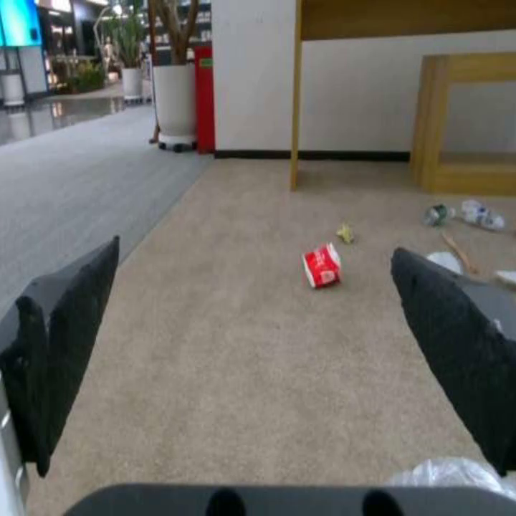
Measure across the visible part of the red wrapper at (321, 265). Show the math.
True span ≈ 10.4 cm
Opposite edges: (305, 271), (340, 259)
Span in pixels = √((340 − 305)² + (271 − 259)²) = 37 px
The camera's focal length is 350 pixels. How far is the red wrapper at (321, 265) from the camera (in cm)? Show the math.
Distance = focal length × true span / span in pixels = 350 × 10.4 / 37 = 98.4 cm
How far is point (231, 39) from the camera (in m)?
2.191
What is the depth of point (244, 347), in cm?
82.1
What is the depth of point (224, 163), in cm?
227.7
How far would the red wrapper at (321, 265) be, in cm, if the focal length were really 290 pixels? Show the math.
Distance = focal length × true span / span in pixels = 290 × 10.4 / 37 = 81.5 cm
